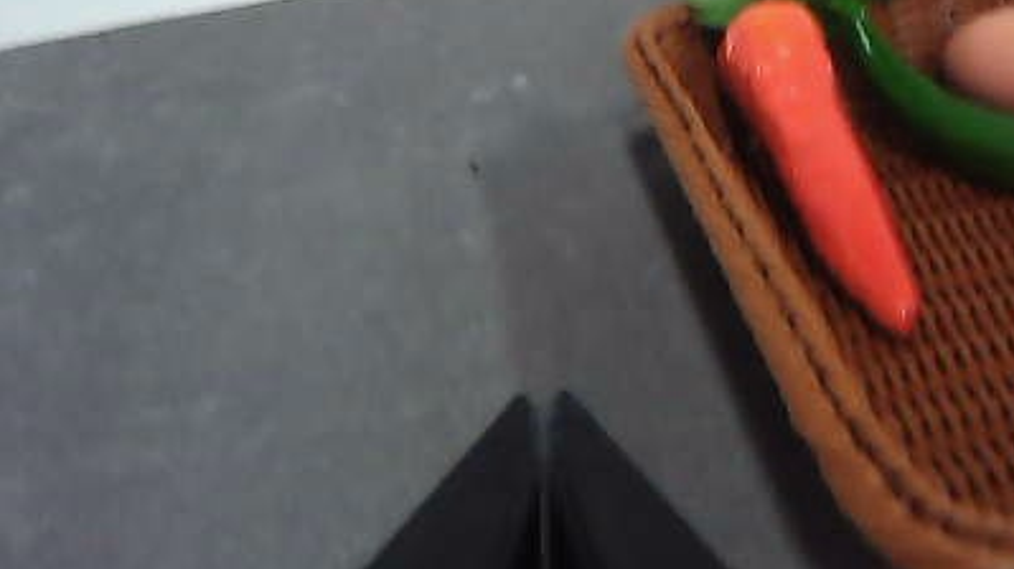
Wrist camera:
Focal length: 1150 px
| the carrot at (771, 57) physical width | 2.7 centimetres. |
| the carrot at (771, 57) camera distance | 40.1 centimetres. |
